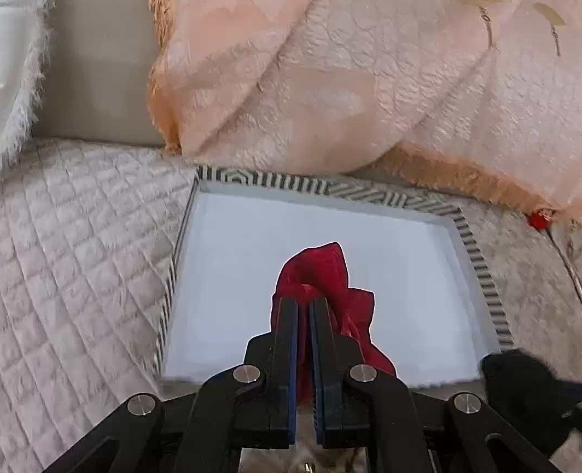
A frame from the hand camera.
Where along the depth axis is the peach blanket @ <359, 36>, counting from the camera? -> ~33.3 centimetres.
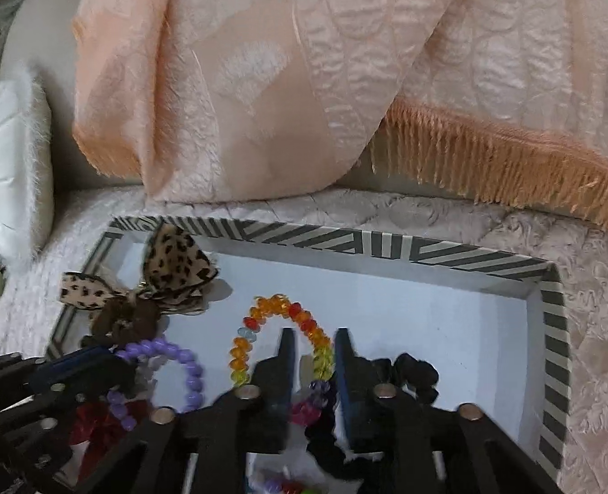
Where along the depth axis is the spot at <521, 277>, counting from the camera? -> ~11.7 centimetres.
